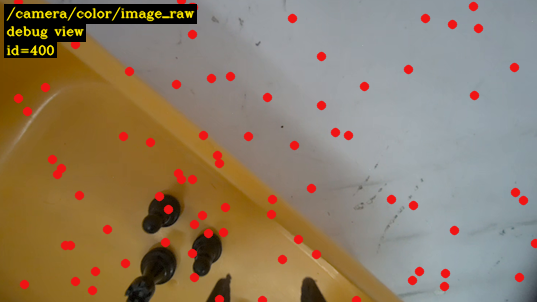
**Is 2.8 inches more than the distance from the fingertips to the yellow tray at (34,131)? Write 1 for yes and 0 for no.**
0

